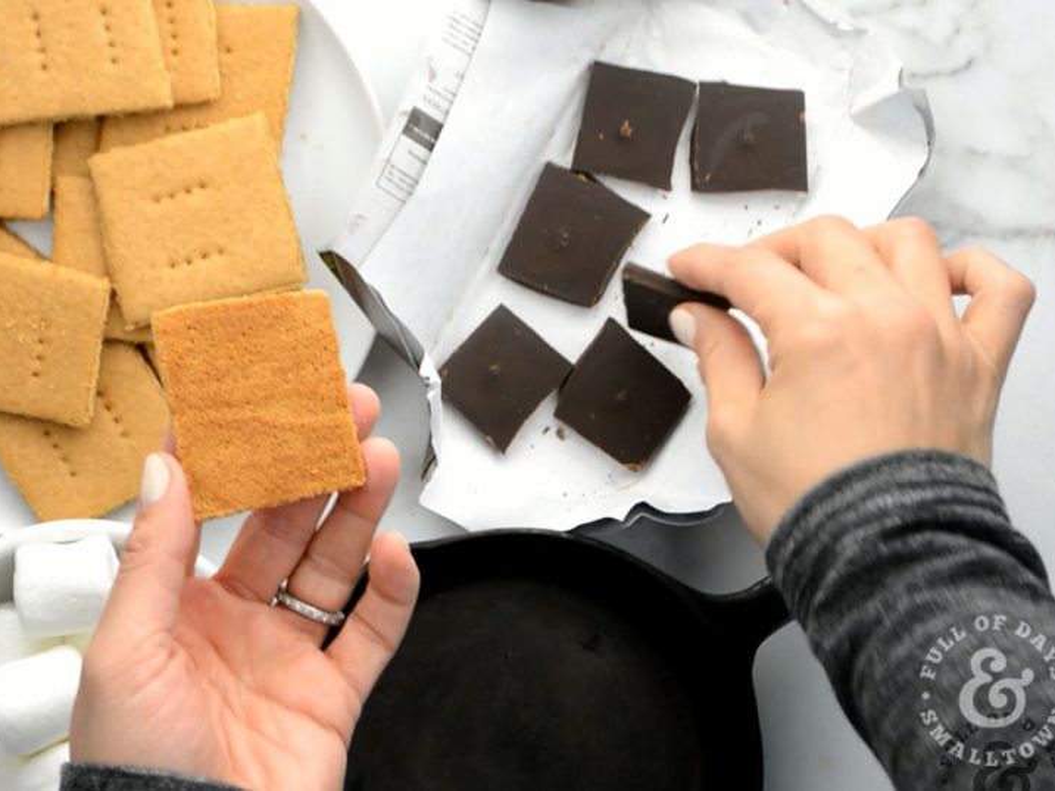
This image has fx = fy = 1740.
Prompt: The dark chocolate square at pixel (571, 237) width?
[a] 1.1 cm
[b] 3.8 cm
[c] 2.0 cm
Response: b

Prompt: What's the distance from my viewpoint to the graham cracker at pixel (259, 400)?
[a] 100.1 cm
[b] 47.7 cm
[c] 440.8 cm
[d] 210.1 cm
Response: b

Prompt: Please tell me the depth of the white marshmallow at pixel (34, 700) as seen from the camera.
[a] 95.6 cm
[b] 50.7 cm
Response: b

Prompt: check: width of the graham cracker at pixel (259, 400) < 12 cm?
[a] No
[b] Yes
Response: b

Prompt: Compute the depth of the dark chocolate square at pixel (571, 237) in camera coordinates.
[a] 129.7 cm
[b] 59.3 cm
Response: b

